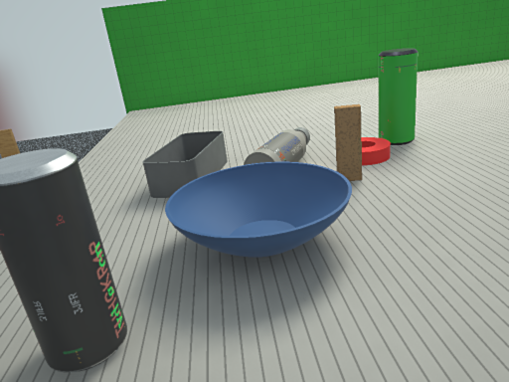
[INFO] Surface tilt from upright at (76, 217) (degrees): 0
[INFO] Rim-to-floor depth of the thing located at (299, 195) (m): 0.046
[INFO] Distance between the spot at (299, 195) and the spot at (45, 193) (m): 0.255
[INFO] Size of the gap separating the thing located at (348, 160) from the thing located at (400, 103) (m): 0.131
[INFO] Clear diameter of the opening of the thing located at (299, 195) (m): 0.161
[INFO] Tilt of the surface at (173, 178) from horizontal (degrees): 90
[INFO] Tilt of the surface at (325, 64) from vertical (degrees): 0
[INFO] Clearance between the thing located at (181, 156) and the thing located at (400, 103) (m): 0.237
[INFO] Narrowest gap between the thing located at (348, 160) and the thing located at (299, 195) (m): 0.074
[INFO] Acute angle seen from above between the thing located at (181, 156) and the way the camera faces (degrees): 15
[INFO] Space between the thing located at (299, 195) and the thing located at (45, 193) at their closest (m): 0.063
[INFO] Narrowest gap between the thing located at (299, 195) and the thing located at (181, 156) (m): 0.072
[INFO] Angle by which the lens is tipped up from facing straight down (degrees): 68
